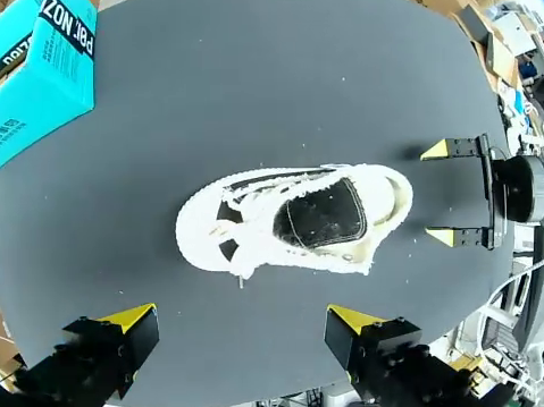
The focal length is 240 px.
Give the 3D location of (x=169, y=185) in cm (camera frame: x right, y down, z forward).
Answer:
(-11.5, -2.2, 25.5)

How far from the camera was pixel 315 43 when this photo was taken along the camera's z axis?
280 mm

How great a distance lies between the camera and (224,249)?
21.0 centimetres

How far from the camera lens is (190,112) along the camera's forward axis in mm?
258

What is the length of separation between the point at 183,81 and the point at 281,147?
14.8cm

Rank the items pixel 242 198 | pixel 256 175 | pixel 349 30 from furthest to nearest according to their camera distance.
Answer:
pixel 349 30, pixel 256 175, pixel 242 198

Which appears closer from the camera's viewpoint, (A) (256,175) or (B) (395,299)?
(A) (256,175)

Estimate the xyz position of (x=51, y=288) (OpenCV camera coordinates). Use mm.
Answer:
(-326, 122, 227)

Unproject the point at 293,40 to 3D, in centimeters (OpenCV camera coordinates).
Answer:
(3.7, -22.6, 27.5)

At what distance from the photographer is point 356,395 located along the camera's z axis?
77.9cm

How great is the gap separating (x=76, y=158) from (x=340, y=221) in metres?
0.323

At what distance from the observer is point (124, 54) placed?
0.795ft

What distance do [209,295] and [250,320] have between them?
0.198 feet

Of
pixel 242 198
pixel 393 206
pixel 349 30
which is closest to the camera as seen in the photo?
pixel 242 198

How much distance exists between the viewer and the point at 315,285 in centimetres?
28.1

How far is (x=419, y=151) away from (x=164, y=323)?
42.8 cm

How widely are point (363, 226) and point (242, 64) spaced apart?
236 mm

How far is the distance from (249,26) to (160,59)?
0.421 feet

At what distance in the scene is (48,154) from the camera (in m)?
0.227

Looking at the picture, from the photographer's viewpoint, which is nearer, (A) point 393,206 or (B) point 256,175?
(B) point 256,175

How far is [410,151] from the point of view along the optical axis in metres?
0.300

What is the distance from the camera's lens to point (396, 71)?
0.300 m

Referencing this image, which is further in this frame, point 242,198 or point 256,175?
point 256,175
